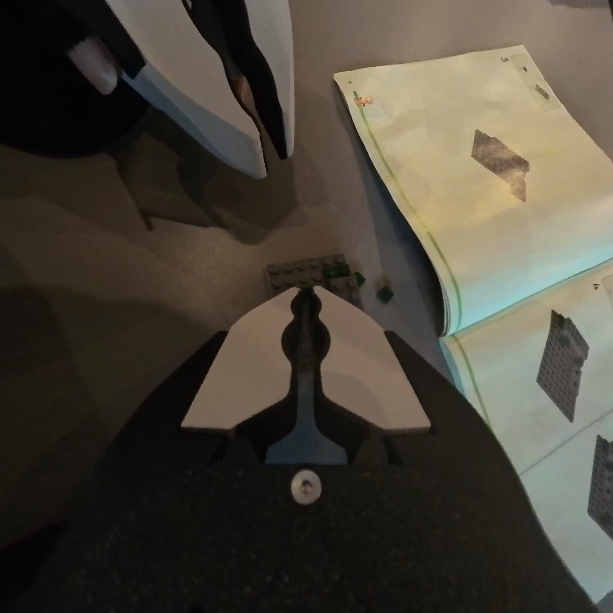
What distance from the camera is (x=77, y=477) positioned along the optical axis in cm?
12.1

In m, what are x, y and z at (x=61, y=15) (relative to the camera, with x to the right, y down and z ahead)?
(-0.070, -0.083, 0.073)

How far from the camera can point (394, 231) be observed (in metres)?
0.171

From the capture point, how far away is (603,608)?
17.1cm

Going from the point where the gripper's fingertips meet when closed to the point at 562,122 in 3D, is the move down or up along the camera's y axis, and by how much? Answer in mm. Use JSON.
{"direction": "up", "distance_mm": 133}

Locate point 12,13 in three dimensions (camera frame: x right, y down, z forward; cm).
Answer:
(-13.5, -13.4, 11.8)

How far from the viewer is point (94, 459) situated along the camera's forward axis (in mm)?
124

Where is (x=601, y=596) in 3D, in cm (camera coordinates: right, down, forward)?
(19.4, 19.1, 16.9)

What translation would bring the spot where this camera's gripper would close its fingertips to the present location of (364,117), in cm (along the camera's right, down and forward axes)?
(3.9, -11.8, 2.8)

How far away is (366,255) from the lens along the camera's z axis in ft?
0.541

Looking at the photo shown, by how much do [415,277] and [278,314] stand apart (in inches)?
4.29

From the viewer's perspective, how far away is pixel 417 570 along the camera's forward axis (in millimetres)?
40

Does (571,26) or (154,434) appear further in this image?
(571,26)

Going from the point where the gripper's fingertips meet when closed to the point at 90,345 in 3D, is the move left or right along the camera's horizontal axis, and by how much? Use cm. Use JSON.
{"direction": "left", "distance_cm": 10.8}

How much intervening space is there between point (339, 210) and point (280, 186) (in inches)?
1.56

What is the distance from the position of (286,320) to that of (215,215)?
0.087 meters

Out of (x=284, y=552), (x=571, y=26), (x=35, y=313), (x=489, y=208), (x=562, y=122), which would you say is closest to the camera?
(x=284, y=552)

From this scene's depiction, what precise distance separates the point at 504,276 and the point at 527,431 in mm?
105

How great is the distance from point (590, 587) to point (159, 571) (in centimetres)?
28.3

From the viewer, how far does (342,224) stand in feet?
0.537

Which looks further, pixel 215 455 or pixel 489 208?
pixel 489 208

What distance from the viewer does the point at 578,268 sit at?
0.602 ft

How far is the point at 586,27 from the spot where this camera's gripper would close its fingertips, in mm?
362

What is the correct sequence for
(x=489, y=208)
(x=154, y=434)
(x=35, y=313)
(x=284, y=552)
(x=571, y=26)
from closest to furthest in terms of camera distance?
(x=284, y=552), (x=154, y=434), (x=35, y=313), (x=489, y=208), (x=571, y=26)

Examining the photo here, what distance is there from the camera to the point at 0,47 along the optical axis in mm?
121

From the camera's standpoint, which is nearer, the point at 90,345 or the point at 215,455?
the point at 215,455

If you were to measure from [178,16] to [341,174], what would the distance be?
0.354ft
